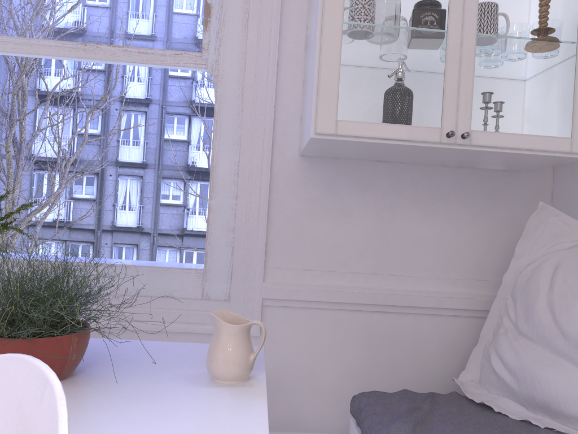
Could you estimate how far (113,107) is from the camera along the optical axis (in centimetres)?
503

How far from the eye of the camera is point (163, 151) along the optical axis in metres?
5.06

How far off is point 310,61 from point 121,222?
3.90m

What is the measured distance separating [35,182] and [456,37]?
4.65 metres

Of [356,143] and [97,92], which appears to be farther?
[97,92]

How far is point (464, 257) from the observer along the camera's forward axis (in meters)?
1.83

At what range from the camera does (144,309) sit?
5.74 feet

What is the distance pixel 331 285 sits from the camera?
1.78 m

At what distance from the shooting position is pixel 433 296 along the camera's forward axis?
1798mm

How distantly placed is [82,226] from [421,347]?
4.10 metres

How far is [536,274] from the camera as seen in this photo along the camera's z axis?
61.2 inches

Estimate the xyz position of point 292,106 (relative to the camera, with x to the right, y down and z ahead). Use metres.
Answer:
(0.01, -0.39, 1.79)

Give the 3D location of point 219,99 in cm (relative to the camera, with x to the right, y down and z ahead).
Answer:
(-25, -43, 181)

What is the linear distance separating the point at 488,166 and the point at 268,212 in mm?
801

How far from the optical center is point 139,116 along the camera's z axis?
199 inches

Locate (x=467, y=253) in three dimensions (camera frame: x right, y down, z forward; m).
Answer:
(0.65, 0.13, 1.83)

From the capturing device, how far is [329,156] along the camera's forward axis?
5.85ft

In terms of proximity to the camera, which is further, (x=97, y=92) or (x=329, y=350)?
(x=97, y=92)

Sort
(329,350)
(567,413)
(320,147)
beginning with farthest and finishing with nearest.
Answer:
(329,350), (320,147), (567,413)

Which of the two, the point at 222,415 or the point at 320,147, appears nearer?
the point at 222,415

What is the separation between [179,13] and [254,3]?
323mm

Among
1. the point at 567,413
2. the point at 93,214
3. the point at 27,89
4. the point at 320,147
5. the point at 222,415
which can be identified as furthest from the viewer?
the point at 93,214

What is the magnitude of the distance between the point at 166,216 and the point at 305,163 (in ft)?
11.5
